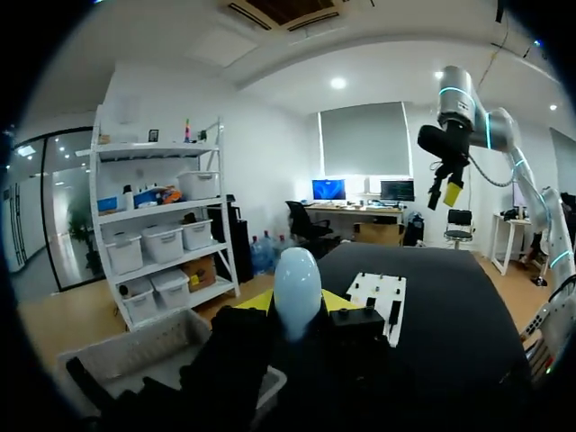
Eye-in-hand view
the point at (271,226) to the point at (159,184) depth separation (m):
1.34
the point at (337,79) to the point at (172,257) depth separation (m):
0.77
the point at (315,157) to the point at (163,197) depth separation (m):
2.22
